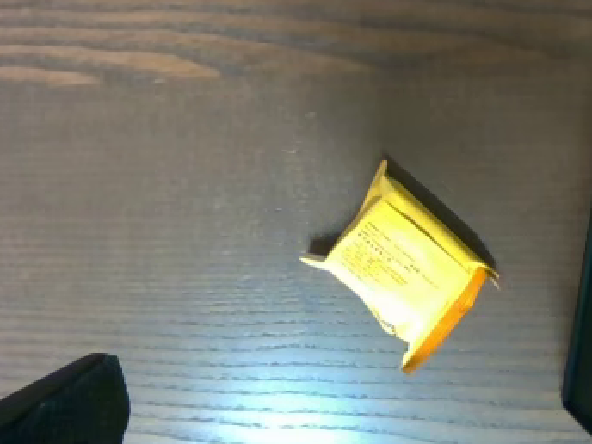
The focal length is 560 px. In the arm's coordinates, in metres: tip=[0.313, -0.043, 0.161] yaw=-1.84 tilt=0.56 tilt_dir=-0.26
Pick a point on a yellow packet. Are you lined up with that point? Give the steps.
Yellow packet: at (403, 265)
Going straight down, the gripper lands at: (379, 302)
Offset right in the image ≈ 0.010 m
Offset up in the image ≈ 0.015 m
Image right, in the arm's axes = (cos(yaw), sin(yaw)) = (cos(-1.84), sin(-1.84)) = (-0.266, -0.964)
Image up, in the arm's axes = (-sin(yaw), cos(yaw)) = (0.964, -0.266)
Move = offset right × image right + offset up × image up = 0.010 × (-0.266, -0.964) + 0.015 × (0.964, -0.266) = (0.012, -0.014) m
Goal = tip + move = (0.313, -0.043) + (0.012, -0.014) = (0.325, -0.057) m
Length of the move = √(0.012² + (-0.014)²) = 0.018 m
Lined up (within 0.02 m)? 0.018 < 0.02, so yes
